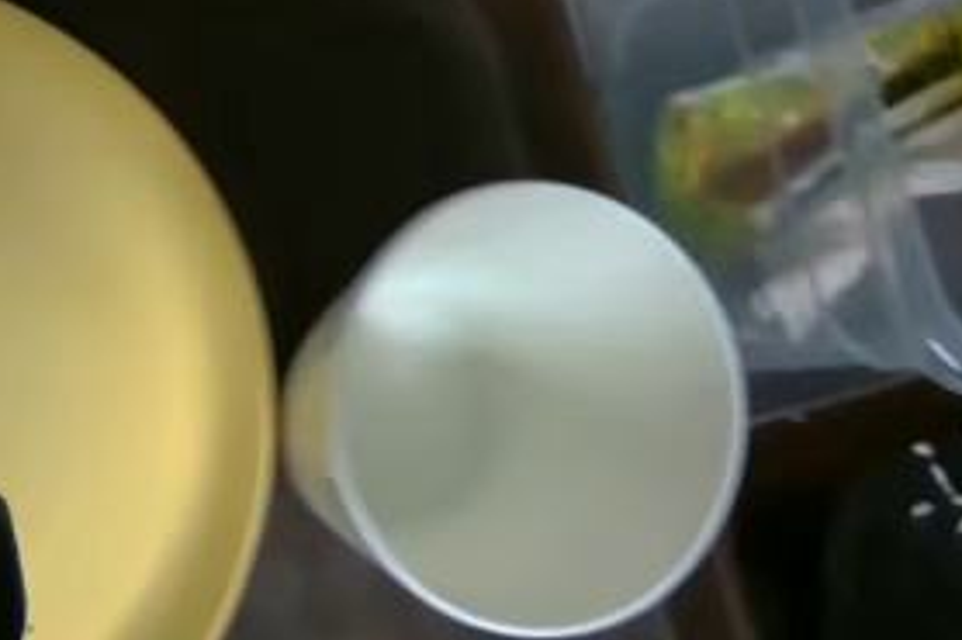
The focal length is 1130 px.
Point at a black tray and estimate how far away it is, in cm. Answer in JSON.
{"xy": [320, 8], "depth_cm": 28.6}
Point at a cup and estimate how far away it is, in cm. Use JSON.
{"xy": [427, 423], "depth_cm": 26.3}
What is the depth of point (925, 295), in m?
0.199
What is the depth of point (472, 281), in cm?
23.2
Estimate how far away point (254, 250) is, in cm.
26.4
